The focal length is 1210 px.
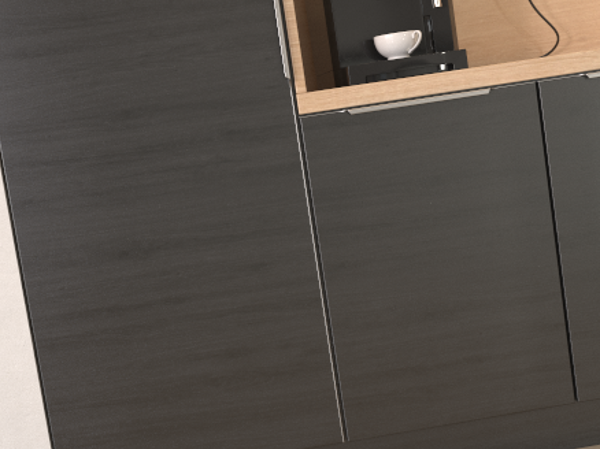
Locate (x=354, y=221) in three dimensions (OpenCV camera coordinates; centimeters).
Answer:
(11, -1, 251)

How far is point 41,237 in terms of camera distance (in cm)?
245

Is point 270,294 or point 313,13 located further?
point 313,13

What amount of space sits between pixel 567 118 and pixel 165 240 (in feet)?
2.85

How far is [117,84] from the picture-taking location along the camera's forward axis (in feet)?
8.01

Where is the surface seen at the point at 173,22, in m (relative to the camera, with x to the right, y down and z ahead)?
(-0.25, -0.40, 2.44)

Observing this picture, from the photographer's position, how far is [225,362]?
251cm

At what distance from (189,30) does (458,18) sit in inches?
35.6

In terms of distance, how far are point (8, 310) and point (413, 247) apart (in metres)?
0.84

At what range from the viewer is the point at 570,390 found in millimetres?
2579

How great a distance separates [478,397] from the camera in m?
2.56

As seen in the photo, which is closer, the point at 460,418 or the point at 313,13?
the point at 460,418

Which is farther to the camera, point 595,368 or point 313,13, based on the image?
point 313,13

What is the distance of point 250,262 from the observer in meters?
2.49

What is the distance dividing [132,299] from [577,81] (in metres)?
1.02

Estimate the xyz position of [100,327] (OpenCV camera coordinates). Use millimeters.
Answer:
(-407, 212, 2478)

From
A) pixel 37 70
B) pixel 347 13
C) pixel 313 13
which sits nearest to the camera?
pixel 37 70

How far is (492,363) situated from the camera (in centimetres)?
256

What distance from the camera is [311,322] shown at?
251cm

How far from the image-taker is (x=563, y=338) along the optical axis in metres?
2.57

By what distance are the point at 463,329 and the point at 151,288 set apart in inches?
25.9

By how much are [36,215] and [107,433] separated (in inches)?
18.5

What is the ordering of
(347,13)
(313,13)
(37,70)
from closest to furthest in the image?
(37,70) < (347,13) < (313,13)
